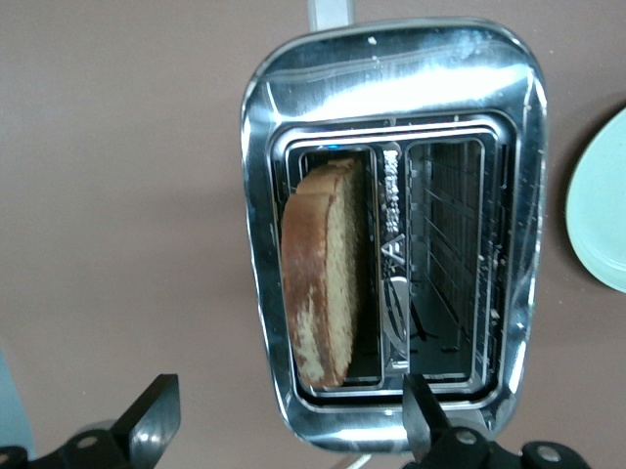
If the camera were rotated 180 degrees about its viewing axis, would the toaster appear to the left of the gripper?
Yes

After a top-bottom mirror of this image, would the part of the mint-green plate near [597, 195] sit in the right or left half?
Right

